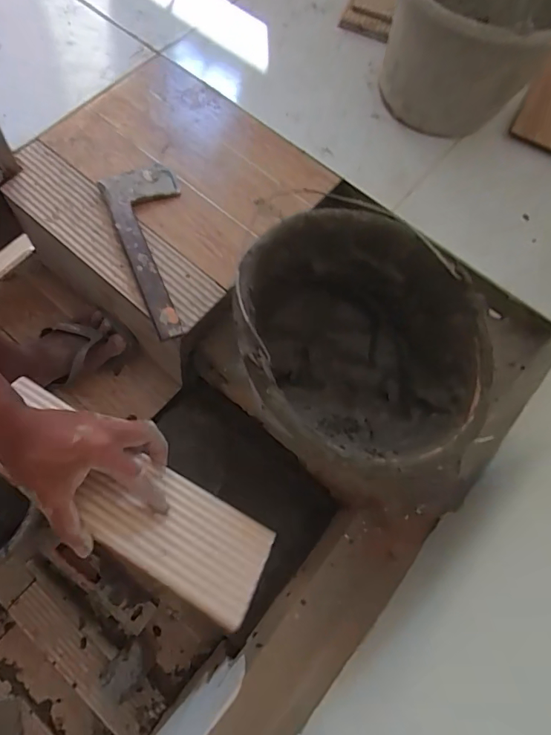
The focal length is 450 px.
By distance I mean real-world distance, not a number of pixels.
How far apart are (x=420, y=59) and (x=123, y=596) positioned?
1.04 meters

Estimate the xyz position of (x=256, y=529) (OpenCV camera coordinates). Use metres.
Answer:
(-0.023, 0.163, 0.461)

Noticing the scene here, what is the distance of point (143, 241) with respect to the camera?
616 mm

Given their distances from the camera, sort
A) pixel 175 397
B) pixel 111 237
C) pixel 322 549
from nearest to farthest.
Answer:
pixel 111 237
pixel 322 549
pixel 175 397

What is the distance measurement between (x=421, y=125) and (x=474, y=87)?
11.6cm

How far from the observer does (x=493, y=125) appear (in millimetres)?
842

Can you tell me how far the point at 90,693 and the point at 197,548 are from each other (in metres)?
0.60

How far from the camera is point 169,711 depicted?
0.79 m

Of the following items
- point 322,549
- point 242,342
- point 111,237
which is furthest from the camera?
point 322,549

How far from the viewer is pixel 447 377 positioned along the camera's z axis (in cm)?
52.8

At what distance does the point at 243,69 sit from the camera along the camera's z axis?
2.574 ft

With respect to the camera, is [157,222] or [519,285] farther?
[519,285]

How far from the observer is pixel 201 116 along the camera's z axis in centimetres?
73.9

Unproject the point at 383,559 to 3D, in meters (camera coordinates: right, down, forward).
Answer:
(0.133, 0.246, 0.614)

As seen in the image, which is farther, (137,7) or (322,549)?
(137,7)

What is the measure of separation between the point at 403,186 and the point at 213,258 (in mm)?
333

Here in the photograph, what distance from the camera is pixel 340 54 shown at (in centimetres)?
83.3

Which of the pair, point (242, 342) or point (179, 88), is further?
point (179, 88)

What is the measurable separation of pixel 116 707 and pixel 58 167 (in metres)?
0.94

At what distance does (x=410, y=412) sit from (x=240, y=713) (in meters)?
0.41

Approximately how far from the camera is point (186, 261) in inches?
24.82

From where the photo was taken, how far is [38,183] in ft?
2.09

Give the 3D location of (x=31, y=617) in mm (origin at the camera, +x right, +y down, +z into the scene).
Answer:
(-464, 469, 807)
